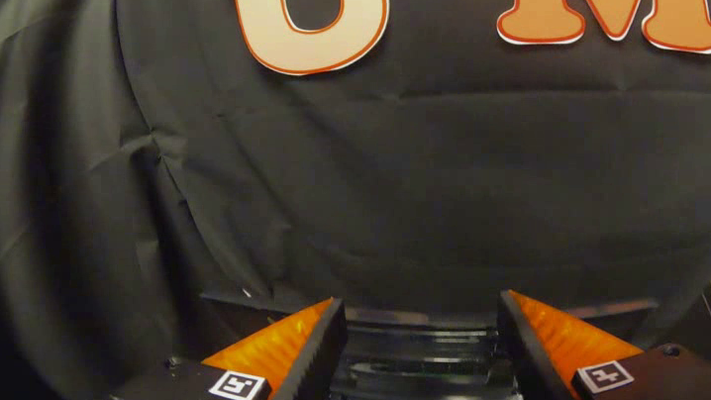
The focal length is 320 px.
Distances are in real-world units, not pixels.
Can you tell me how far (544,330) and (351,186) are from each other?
0.510 meters

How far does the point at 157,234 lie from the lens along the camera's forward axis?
58.3 centimetres

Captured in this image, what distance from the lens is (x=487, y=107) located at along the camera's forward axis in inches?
16.18

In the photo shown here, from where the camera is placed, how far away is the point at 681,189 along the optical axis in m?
0.345

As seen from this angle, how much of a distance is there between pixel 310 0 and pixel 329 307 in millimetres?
470

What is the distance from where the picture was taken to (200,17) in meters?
0.455

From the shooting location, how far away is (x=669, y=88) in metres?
0.267

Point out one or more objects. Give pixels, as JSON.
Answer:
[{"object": "washing machine", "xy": [370, 399]}]

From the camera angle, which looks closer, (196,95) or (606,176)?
(606,176)

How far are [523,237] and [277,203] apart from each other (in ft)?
1.705

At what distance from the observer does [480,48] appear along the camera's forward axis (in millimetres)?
359

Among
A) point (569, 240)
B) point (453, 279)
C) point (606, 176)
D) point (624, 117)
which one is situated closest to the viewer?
point (624, 117)

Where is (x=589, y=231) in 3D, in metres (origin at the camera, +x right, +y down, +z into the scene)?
(0.421, 0.080, 0.468)

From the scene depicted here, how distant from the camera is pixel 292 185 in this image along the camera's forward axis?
651 millimetres

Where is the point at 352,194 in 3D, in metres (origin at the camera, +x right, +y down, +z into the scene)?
(-0.007, -0.012, 0.607)

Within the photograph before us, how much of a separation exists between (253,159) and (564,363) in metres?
0.658

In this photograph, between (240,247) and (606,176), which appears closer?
(606,176)

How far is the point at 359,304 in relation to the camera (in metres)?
0.837
